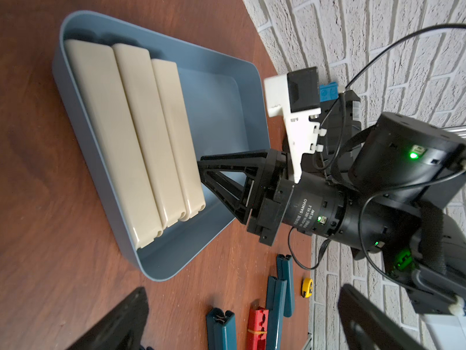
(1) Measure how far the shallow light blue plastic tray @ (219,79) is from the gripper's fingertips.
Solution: 285 mm
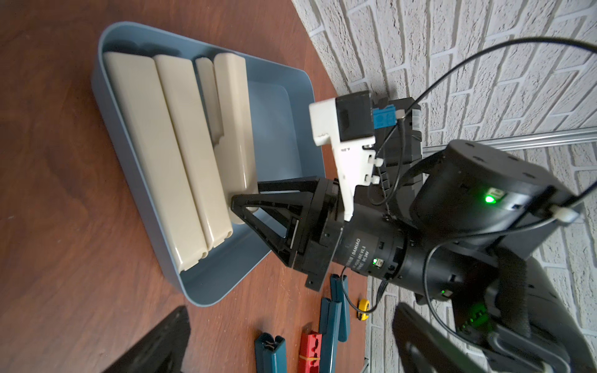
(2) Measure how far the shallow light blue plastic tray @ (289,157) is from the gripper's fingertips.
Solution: 267 mm
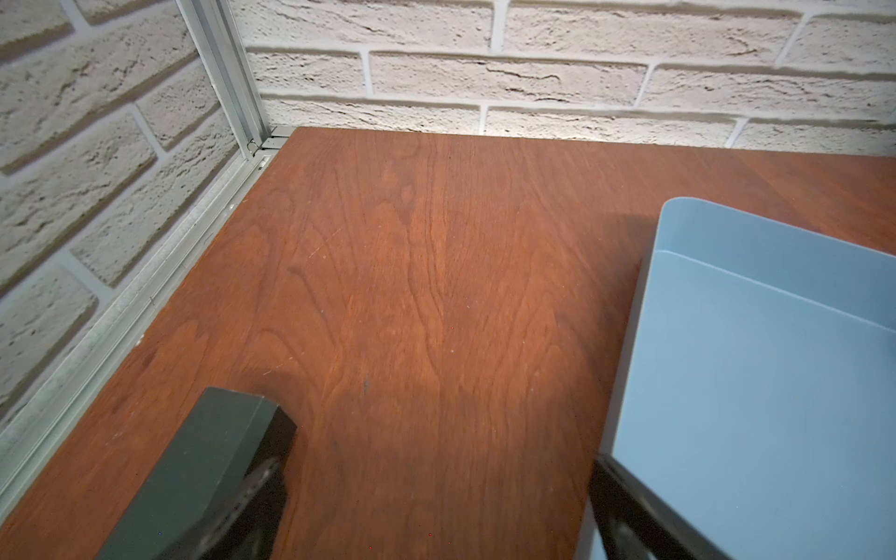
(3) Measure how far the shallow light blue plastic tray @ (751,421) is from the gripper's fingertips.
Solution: 182 mm
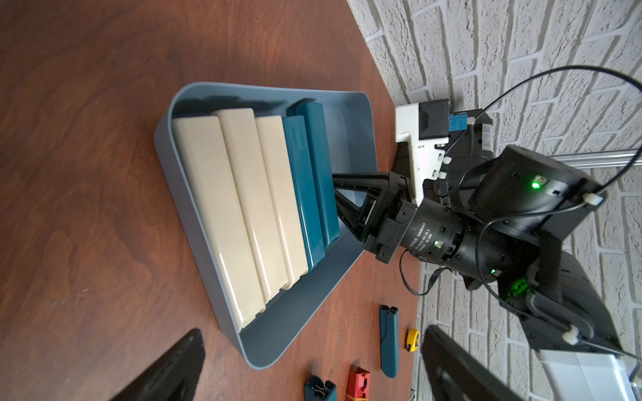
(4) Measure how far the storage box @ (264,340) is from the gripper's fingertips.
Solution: 114 mm
